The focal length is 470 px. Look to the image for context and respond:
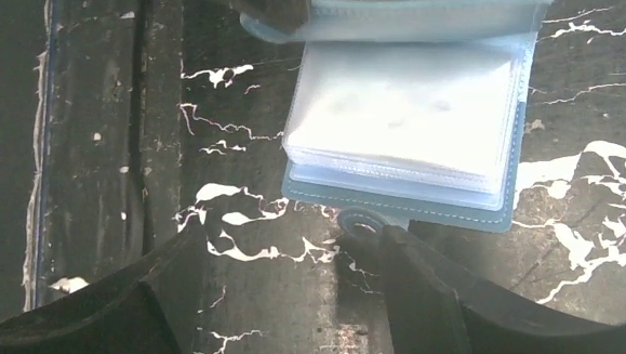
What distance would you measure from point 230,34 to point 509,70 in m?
0.148

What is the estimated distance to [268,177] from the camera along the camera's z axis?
0.787 ft

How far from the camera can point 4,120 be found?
0.982ft

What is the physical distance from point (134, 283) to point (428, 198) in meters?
0.139

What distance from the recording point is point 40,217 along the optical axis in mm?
283

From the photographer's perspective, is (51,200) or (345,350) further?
(51,200)

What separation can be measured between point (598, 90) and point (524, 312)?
0.160m

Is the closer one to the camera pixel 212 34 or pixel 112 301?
pixel 112 301

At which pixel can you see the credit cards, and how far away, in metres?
(401, 116), 0.193 metres

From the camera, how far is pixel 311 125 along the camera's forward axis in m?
0.208

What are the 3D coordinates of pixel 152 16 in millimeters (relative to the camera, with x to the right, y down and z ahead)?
(-97, -97, 279)

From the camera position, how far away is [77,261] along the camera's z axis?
0.274 meters

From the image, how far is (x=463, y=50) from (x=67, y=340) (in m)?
0.170

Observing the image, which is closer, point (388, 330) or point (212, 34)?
point (388, 330)

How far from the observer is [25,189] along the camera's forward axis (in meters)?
0.287

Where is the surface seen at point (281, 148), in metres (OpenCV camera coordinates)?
(-0.016, -0.014, 0.239)

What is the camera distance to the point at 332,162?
0.207 m

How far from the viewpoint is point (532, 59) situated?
207 millimetres
